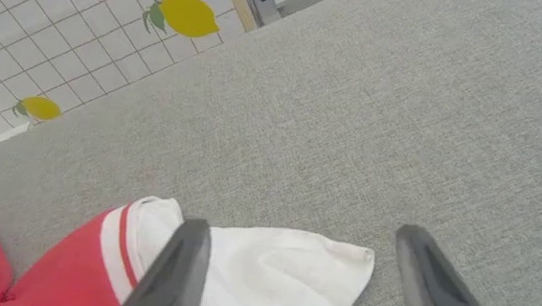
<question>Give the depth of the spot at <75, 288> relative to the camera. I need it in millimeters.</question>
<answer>205 mm</answer>
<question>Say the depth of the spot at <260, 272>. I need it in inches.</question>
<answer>7.1 in</answer>
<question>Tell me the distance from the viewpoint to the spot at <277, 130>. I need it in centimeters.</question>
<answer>27.2 cm</answer>
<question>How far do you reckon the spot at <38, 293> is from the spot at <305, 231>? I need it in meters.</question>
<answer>0.124 m</answer>
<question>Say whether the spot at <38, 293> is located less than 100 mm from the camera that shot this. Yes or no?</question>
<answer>no</answer>
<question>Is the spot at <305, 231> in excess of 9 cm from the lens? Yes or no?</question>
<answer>yes</answer>
